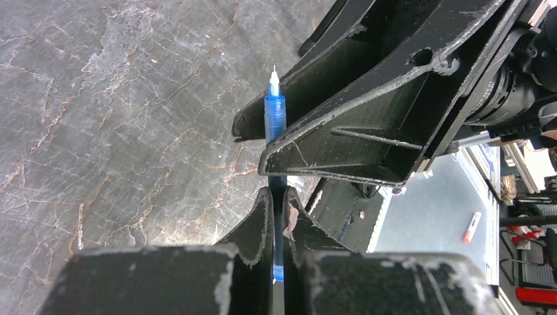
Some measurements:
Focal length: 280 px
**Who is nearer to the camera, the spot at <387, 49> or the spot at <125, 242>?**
spot at <387, 49>

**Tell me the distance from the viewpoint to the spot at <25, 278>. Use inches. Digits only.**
7.0

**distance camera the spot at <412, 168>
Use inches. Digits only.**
5.7

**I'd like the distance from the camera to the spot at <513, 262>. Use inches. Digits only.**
132.6

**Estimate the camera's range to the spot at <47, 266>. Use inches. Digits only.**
7.3

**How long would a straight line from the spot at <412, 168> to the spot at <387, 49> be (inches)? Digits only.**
2.5

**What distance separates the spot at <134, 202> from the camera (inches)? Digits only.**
8.9

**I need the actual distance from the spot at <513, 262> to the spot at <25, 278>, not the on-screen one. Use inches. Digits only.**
176.5

